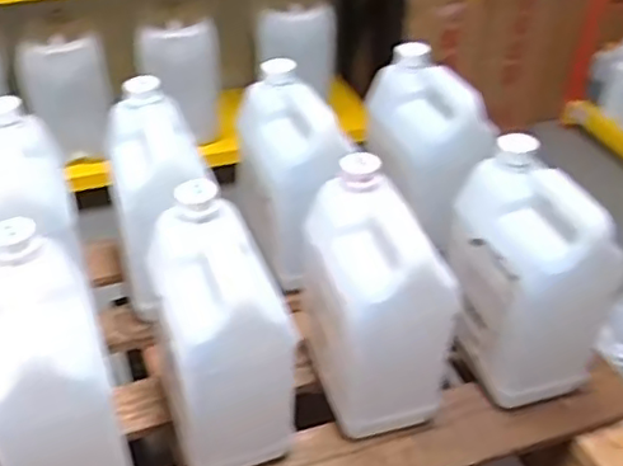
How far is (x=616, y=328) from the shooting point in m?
1.704

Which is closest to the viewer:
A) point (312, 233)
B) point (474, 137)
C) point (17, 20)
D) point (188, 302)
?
point (188, 302)

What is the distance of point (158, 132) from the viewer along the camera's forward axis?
887 millimetres

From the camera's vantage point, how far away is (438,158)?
1.045 m

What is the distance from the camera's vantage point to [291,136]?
0.970 meters

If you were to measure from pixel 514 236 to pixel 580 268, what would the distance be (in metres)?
0.104

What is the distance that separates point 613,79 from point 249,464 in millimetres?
2317

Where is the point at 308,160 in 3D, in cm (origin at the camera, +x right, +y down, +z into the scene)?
(-0.5, -9.6, 96.1)

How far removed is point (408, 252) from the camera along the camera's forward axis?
74.2 centimetres

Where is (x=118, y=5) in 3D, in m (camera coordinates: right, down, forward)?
(-0.604, -0.714, 2.235)

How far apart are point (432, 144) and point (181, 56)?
1.362m

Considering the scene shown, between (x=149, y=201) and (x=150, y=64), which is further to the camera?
(x=150, y=64)

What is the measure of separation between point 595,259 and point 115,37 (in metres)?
1.878

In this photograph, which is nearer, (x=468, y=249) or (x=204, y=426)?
(x=204, y=426)

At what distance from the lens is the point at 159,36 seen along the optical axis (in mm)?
2112

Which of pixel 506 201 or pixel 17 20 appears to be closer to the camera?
pixel 506 201

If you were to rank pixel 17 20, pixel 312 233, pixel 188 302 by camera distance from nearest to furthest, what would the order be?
1. pixel 188 302
2. pixel 312 233
3. pixel 17 20

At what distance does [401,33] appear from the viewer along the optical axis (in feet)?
7.892

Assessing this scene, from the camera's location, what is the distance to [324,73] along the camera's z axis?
2.317 m

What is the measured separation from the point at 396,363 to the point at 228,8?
1778 millimetres

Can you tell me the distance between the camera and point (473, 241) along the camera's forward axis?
90.0cm

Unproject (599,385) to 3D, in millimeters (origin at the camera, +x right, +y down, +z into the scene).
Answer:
(376, 199, 981)

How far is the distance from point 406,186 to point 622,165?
191.3cm
